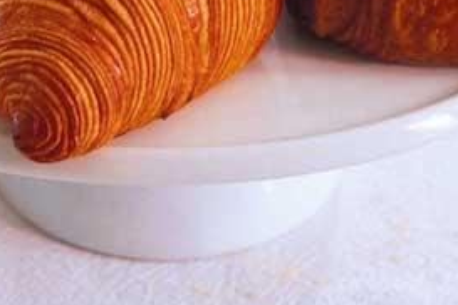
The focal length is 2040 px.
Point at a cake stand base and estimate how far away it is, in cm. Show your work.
Location: (168, 215)
Edge pixels: (17, 211), (326, 201)
Size in the image = sqrt((326 - 17)^2 + (211 - 201)^2) = 309 px
True size ≈ 10.0 cm
Distance from the camera = focal length * true size / size in the image = 2040 * 10.0 / 309 = 66.0 cm
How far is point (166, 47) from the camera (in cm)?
56.7
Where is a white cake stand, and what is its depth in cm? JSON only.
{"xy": [151, 166], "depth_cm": 56.6}
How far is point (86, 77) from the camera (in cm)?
55.3
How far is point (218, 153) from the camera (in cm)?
56.6
